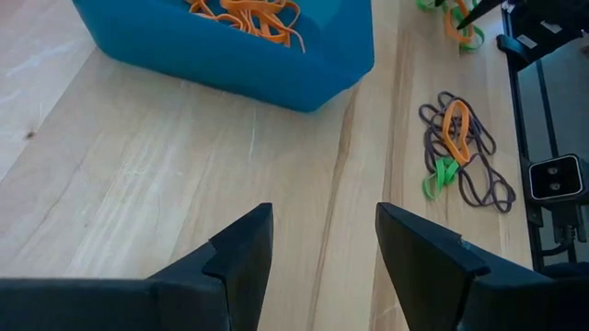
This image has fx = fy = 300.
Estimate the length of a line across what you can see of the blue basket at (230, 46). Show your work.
Physical span ~ 17.5 cm
Opposite edges: (109, 56), (374, 56)
Apparent span = 374 - 109 = 265 px
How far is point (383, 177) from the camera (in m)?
0.26
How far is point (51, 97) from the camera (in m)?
0.18
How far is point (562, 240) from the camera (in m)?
0.29
